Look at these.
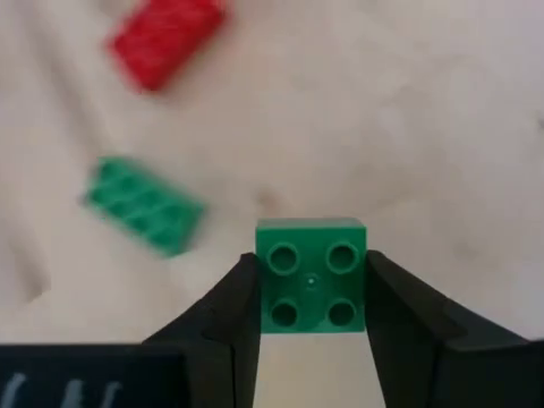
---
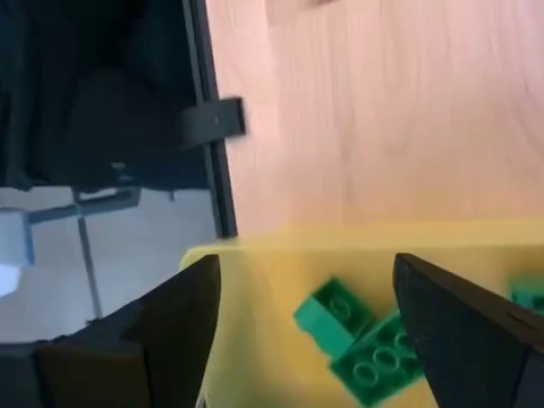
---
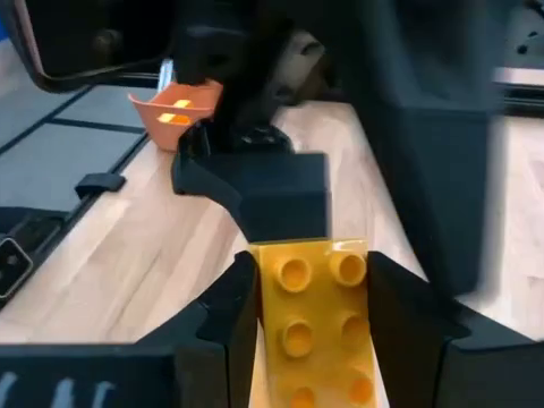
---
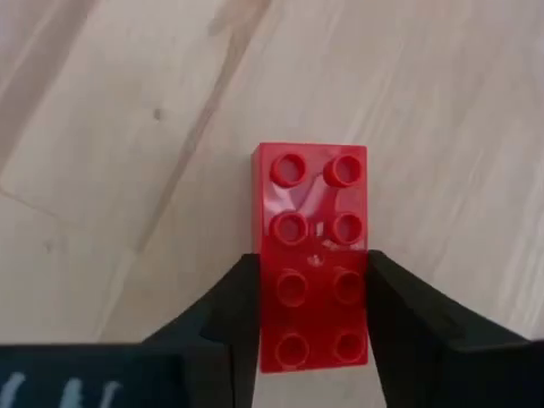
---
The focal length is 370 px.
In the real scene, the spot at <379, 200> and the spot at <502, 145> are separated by 5 centimeters, point to point.
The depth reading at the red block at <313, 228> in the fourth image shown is 10 centimeters.
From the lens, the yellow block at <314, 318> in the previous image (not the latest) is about 10 centimeters away.
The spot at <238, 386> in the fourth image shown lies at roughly 7 centimeters from the camera.
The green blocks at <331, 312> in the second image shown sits 20 centimeters from the camera.
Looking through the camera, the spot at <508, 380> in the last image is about 5 centimeters away.
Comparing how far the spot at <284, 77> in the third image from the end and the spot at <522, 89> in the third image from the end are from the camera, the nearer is the spot at <522, 89> in the third image from the end.
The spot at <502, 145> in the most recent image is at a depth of 14 centimeters.
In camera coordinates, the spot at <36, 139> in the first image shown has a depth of 25 centimeters.
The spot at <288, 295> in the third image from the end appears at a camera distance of 24 centimeters.
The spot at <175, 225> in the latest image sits 12 centimeters from the camera.
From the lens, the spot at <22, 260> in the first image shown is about 26 centimeters away.
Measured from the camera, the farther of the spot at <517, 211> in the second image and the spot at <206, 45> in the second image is the spot at <206, 45> in the second image.
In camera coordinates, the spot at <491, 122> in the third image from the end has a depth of 16 centimeters.
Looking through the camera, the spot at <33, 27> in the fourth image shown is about 11 centimeters away.
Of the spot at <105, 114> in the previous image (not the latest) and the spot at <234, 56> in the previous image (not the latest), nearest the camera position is the spot at <234, 56> in the previous image (not the latest).
